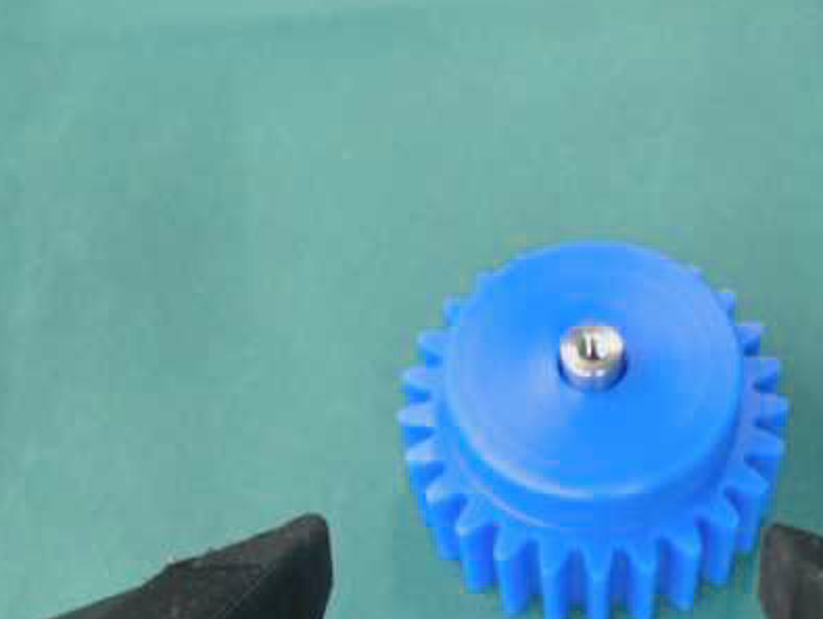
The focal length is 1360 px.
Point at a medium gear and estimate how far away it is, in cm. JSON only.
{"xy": [594, 442], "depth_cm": 25.7}
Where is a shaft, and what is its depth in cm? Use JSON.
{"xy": [594, 354], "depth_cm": 26.0}
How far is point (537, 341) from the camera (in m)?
0.267
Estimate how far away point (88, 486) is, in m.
0.306
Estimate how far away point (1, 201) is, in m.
0.340
